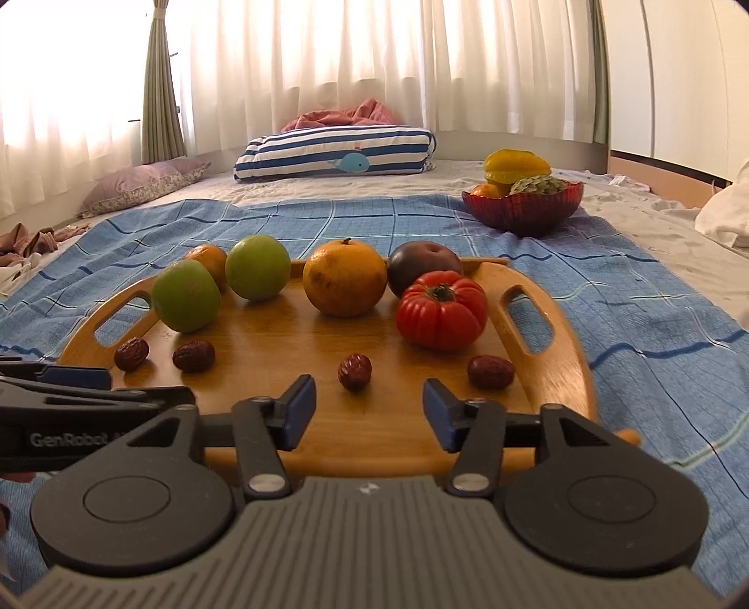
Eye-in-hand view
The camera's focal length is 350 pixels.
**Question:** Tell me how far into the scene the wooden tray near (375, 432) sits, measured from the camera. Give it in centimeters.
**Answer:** 17.2

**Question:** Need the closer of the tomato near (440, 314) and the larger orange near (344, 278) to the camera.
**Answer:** tomato

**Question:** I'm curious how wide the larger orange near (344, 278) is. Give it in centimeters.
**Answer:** 6.4

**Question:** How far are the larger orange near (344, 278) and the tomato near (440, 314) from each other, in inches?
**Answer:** 3.0

